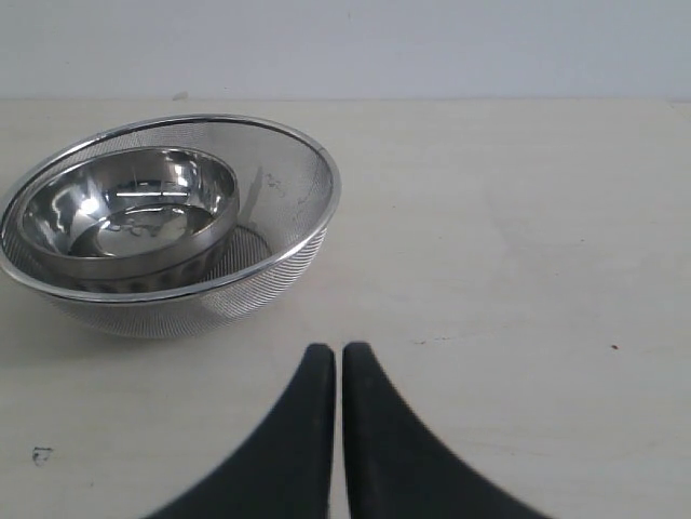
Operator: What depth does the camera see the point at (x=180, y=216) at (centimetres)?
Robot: 40.2 centimetres
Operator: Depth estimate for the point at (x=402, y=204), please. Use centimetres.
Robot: 47.5 centimetres
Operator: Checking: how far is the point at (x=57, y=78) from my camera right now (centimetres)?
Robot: 67.5 centimetres
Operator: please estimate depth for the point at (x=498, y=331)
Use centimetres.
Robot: 35.0 centimetres
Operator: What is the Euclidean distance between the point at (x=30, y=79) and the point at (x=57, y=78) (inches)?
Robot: 1.4 inches
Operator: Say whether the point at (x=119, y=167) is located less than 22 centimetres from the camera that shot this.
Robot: No
